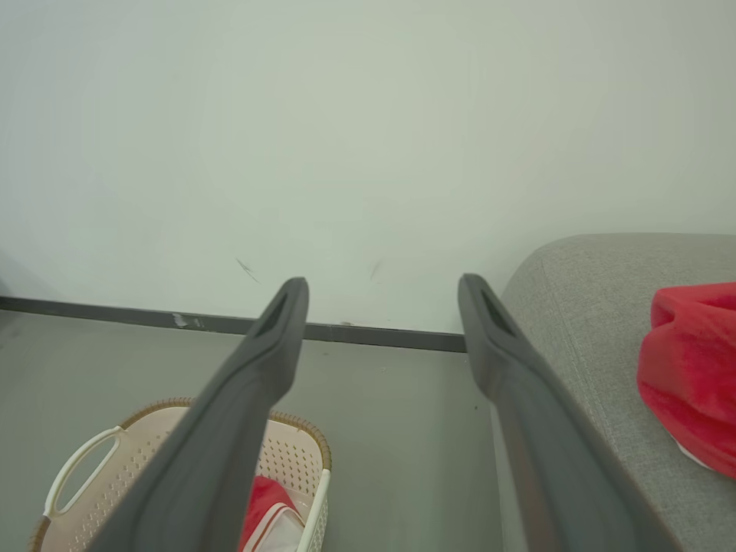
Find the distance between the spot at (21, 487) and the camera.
57 centimeters
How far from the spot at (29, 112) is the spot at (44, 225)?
24 centimeters
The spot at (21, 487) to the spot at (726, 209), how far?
118 centimeters
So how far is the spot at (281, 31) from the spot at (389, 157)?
21 centimeters
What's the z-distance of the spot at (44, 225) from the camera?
76 centimeters
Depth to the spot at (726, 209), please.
53 centimeters
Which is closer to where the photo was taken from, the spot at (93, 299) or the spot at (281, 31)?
The spot at (281, 31)
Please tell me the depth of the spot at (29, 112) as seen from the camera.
63 centimeters
